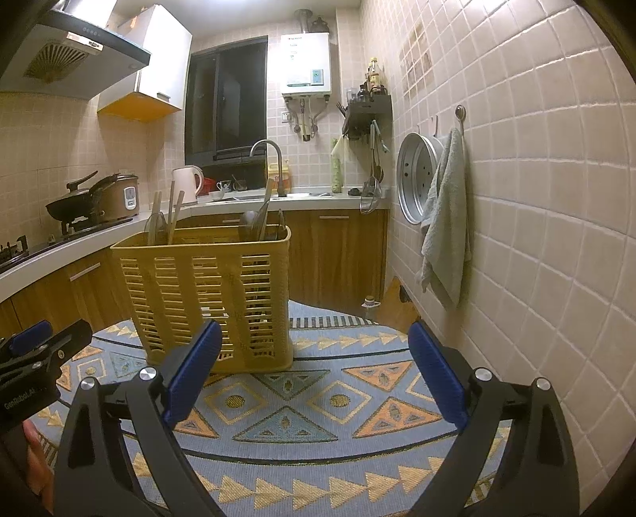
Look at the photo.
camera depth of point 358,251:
123.8 centimeters
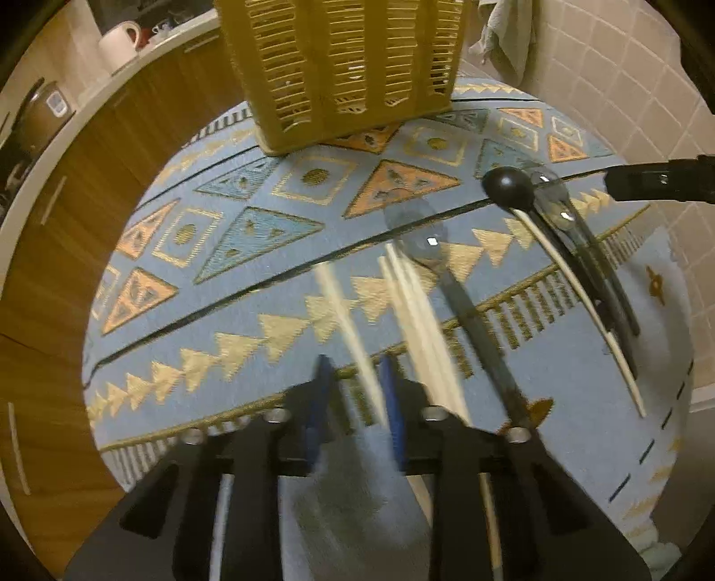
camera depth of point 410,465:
6.7 centimeters
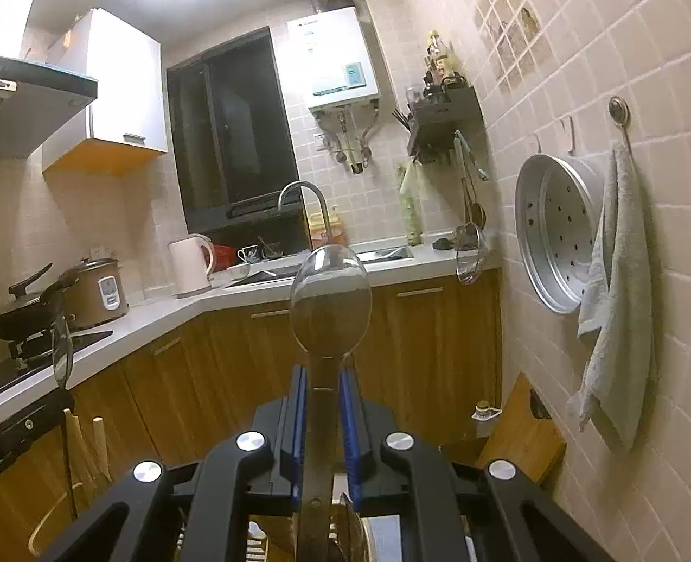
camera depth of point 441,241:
122.0 centimeters
